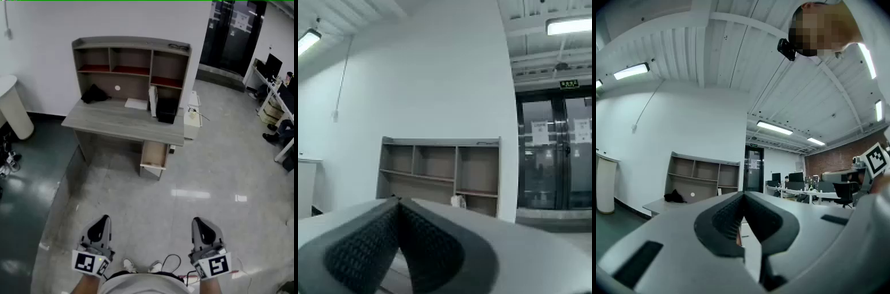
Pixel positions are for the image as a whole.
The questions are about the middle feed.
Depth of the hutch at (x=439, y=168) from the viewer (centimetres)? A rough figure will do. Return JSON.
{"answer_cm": 127}

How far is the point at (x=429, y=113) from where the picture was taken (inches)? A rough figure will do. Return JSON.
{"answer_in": 53}

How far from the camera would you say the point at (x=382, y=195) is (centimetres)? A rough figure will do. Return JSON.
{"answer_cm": 134}

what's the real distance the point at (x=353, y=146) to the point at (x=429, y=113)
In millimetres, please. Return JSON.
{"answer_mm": 943}

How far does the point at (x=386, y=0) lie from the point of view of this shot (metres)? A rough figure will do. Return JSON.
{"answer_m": 1.29}

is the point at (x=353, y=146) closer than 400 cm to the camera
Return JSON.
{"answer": true}

